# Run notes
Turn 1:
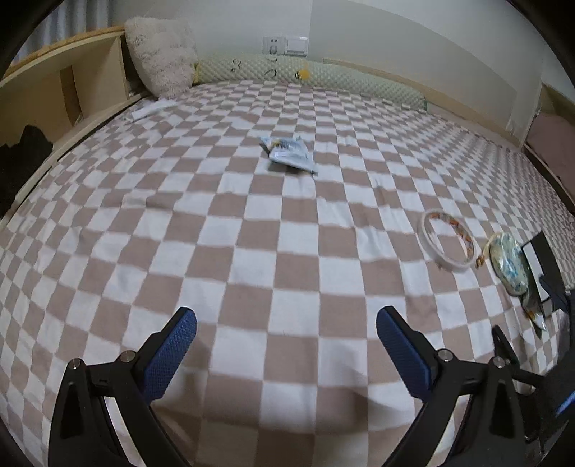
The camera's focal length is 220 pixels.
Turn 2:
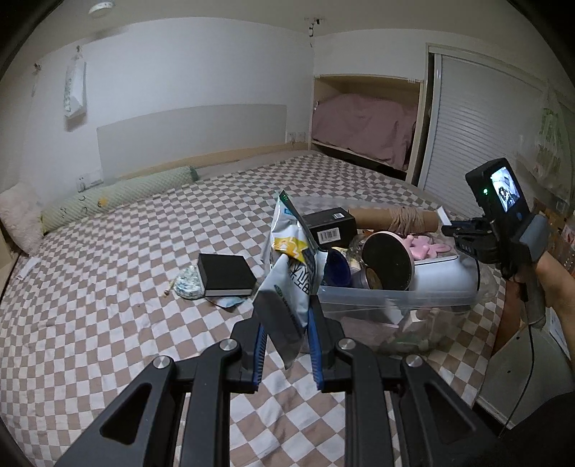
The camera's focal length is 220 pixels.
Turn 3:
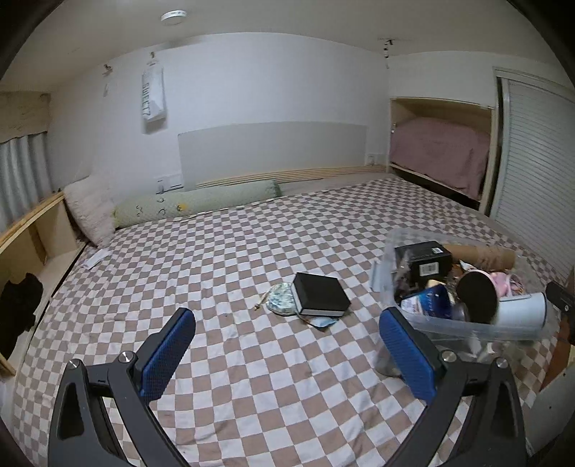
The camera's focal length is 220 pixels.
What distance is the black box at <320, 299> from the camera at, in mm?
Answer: Around 451 millimeters.
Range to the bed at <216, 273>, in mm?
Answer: Around 629 millimeters.
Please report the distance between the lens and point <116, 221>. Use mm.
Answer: Around 864 millimeters.
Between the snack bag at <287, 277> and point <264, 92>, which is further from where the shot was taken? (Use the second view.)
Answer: Point <264, 92>.
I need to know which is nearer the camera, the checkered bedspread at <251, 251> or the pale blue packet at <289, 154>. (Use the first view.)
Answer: The checkered bedspread.
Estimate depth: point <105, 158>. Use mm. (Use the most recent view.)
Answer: Around 808 millimeters.
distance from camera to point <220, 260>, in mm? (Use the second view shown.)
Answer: Around 478 millimeters.
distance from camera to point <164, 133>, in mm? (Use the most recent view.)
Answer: Around 888 millimeters.
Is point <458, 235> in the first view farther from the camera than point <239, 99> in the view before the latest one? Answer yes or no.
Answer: No.
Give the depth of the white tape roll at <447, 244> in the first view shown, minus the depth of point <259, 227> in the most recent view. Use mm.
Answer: -657 millimeters.
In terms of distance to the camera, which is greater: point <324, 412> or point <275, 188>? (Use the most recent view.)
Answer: Point <275, 188>.
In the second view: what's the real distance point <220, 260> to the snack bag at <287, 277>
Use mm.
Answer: Around 397 millimeters.
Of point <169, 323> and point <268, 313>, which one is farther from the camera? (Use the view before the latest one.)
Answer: Point <169, 323>.
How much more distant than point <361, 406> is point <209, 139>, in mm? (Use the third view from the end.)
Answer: Around 199 millimeters.
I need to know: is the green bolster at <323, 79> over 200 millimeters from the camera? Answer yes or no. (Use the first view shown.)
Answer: Yes.
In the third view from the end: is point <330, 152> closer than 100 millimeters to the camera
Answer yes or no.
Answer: No.
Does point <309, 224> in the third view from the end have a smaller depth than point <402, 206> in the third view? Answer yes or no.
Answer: Yes.
